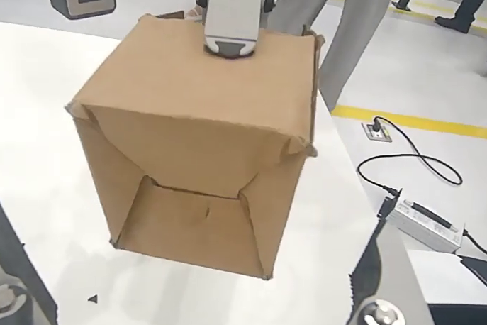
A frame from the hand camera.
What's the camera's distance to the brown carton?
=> About 127 mm
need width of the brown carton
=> About 79 mm
